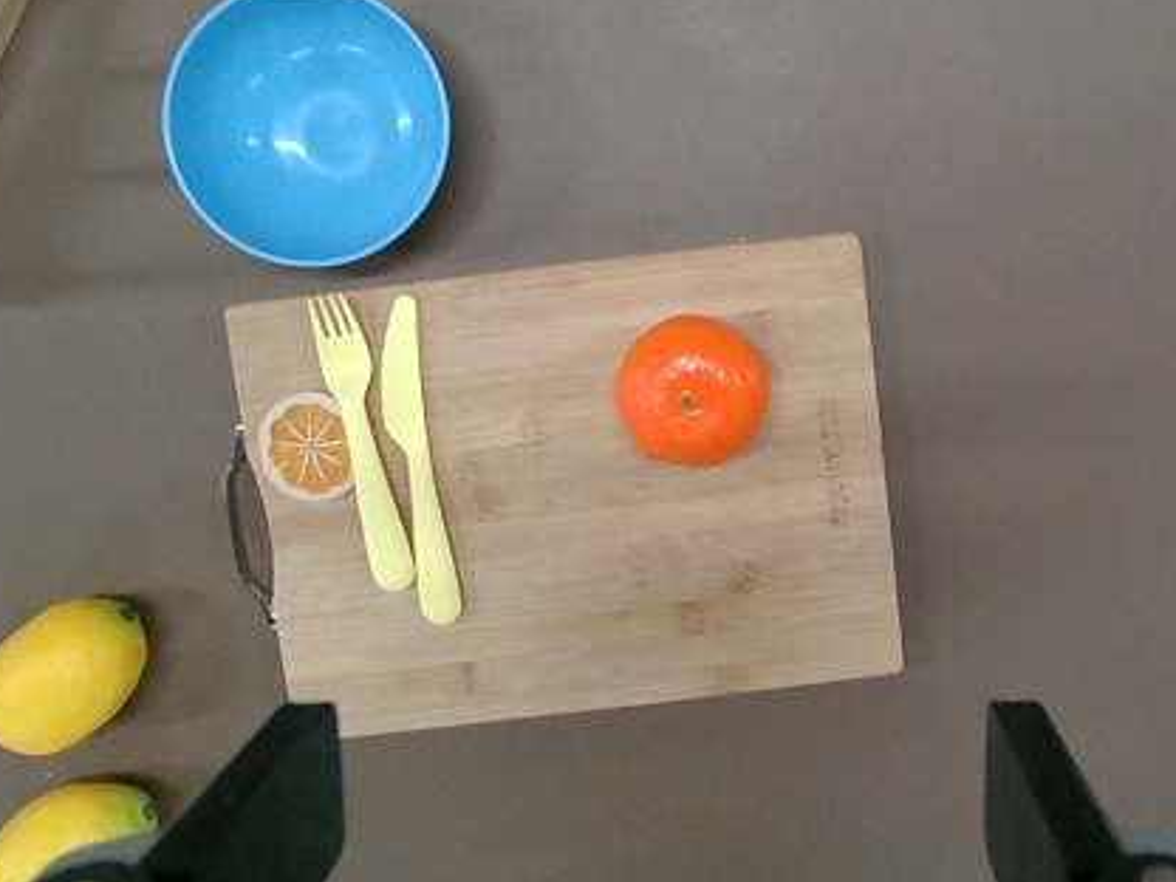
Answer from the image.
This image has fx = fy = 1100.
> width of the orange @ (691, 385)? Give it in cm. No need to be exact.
7
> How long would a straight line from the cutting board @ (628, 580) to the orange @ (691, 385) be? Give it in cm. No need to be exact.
13
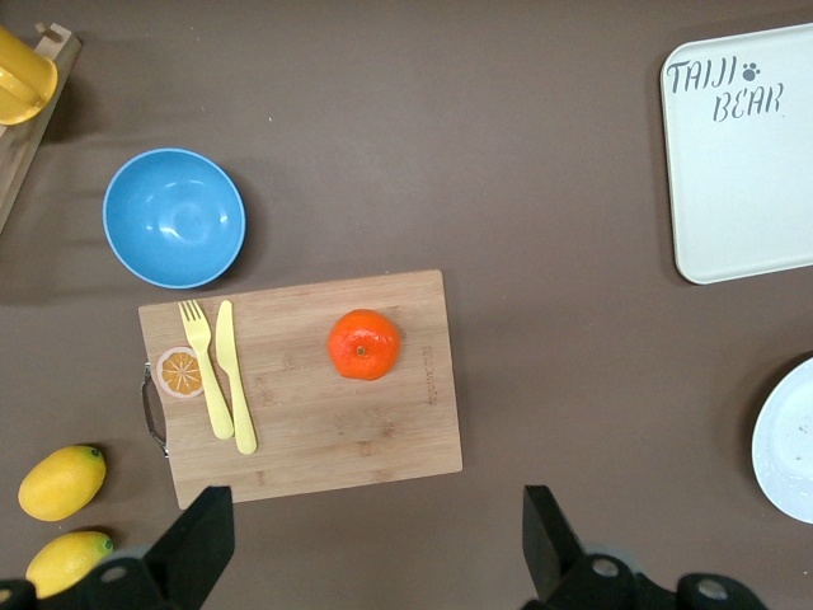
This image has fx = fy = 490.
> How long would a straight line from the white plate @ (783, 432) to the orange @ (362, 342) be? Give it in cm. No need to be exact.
53
